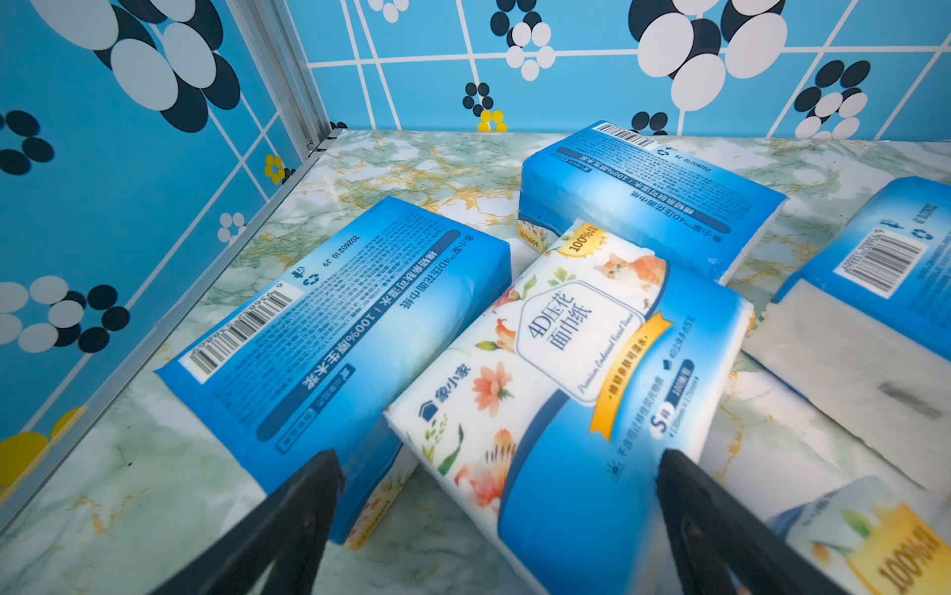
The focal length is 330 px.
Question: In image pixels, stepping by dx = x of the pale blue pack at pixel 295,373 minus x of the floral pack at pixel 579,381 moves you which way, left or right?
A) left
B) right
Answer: A

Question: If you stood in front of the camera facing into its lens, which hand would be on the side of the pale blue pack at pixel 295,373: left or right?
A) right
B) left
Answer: A

